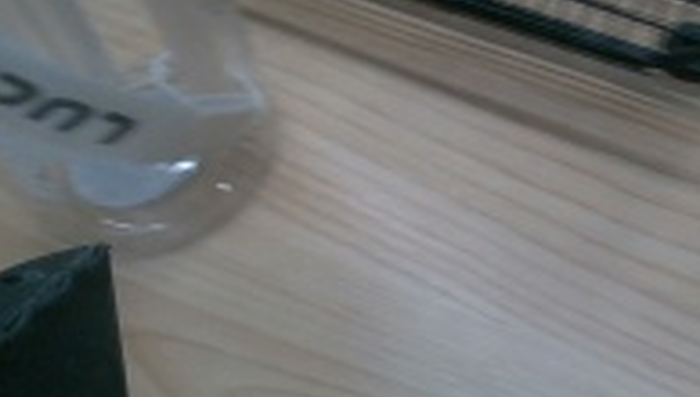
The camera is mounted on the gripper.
Prompt: Find the distance between the surface at 344,290 and the camera.
Response: 19.3 centimeters.

Prompt: does the surface at 640,66 sit further than 30 centimeters away from the lens
Response: No.

Prompt: What depth would a depth sensor at the camera report for the surface at 589,373?
Response: 16.8 centimeters.

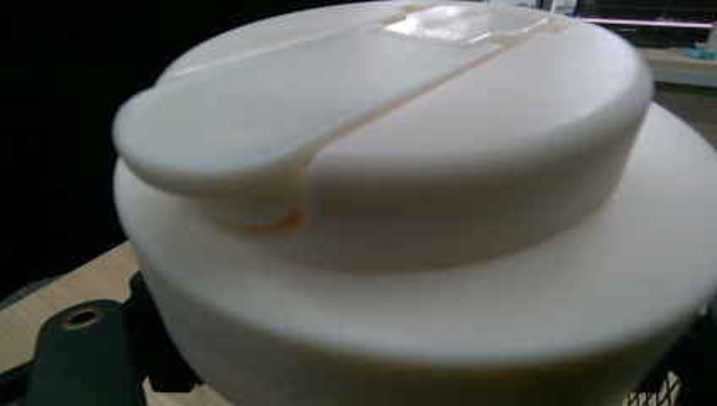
Prompt: Find the distance between the surface at 103,259 and the camera.
Response: 46.8 centimeters.

Prompt: does the surface at 71,300 sit further than 80 centimeters away from the lens
Response: No.

Prompt: What depth would a depth sensor at the camera report for the surface at 114,293?
Response: 41.7 centimeters.

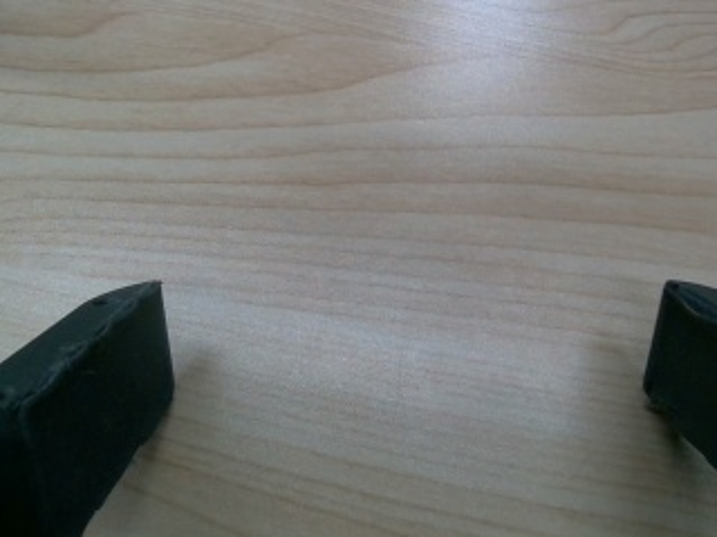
Prompt: Find the distance between the surface at 514,453 and the camera.
Response: 9.1 centimeters.

Prompt: does the surface at 520,251 sit further than 20 centimeters away from the lens
Response: No.

Prompt: What depth would a depth sensor at the camera report for the surface at 370,354?
Response: 10.0 centimeters.

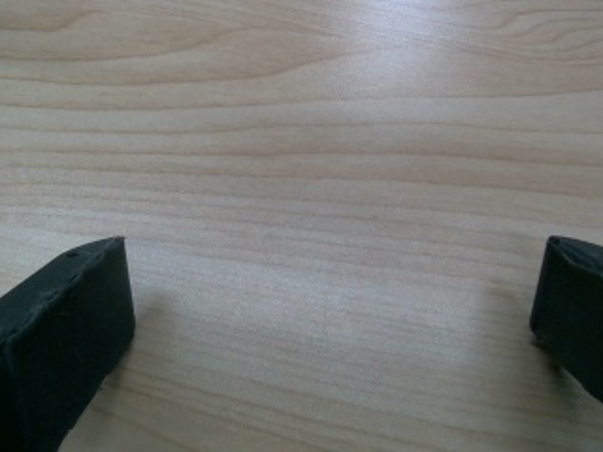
Prompt: Find the distance between the surface at 588,317 and the camera.
Response: 7.1 centimeters.

Prompt: does the surface at 313,211 sit further than 20 centimeters away from the lens
Response: No.

Prompt: What depth would a depth sensor at the camera report for the surface at 554,249?
Response: 7.8 centimeters.

